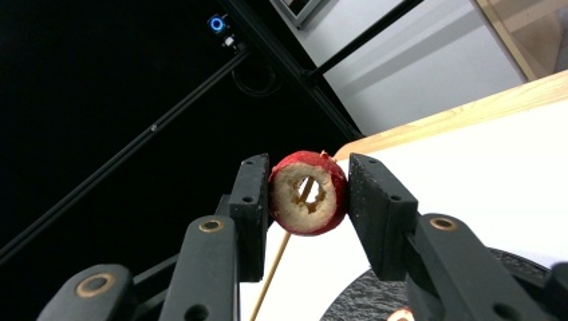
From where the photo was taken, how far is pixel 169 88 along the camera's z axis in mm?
1346

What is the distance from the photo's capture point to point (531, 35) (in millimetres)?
1189

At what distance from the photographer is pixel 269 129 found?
157.6 centimetres

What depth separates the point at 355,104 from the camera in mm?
1776

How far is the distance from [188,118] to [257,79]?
43.9 centimetres

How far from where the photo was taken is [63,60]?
1159 millimetres

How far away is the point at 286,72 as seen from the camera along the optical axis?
1.489m

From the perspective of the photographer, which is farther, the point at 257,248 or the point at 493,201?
the point at 493,201

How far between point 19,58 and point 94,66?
0.775 feet

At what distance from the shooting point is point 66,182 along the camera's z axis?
44.27 inches

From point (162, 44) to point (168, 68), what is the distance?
11.6cm

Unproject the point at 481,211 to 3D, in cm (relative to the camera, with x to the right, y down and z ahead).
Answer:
(17.5, 4.6, 25.5)

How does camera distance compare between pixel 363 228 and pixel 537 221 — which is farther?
pixel 537 221

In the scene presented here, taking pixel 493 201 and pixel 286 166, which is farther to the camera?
pixel 493 201

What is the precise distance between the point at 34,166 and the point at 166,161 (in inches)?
18.44

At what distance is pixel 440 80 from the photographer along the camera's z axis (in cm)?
137.6

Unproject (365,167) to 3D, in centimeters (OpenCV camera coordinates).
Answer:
(2.6, 0.2, 9.1)

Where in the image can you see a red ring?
(308, 193)
